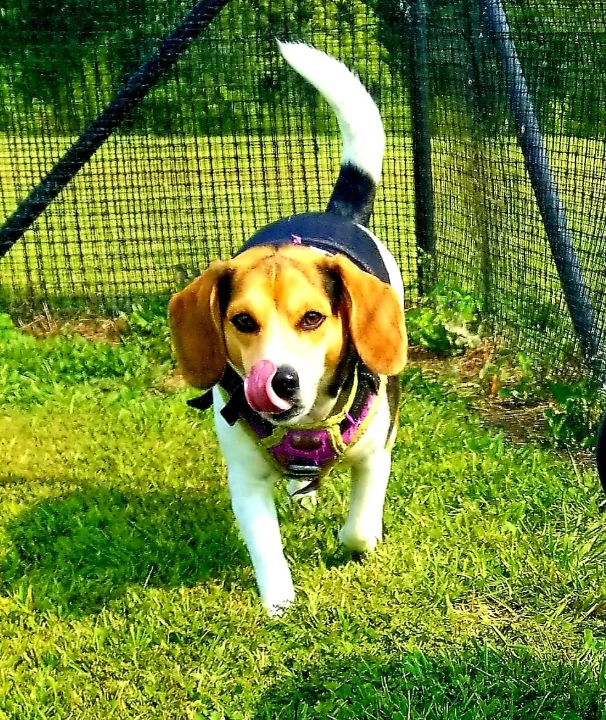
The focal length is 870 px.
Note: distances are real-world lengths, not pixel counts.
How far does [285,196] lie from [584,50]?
255 cm

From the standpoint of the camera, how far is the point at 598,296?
3.51 metres

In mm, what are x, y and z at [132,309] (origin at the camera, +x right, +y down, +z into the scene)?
(-995, -297, 5078)

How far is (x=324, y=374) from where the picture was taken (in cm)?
234

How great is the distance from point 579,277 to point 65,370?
258 cm

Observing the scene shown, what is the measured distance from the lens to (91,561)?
9.76 ft

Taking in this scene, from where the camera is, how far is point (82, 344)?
4.70 meters

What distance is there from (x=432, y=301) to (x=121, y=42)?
2.42 metres

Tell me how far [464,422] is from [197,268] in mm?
2227

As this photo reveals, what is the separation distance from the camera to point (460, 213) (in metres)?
4.69

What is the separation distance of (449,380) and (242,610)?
1.96 m

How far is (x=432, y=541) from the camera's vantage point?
2.95 meters

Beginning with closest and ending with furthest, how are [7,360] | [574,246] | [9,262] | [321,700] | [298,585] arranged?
[321,700]
[298,585]
[574,246]
[7,360]
[9,262]

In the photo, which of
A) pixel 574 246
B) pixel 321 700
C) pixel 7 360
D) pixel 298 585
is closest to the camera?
pixel 321 700

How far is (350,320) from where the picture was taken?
233 centimetres

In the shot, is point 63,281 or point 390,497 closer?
point 390,497

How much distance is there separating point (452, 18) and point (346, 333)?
8.14 feet

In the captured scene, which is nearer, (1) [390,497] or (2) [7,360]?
(1) [390,497]

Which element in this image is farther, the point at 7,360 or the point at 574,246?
the point at 7,360

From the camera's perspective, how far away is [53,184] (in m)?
4.45

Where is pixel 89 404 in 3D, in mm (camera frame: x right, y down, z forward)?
(-1025, 212, 4176)

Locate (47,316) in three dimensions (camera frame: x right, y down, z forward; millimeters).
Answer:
(-1510, -256, 5129)

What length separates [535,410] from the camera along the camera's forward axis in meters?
3.86
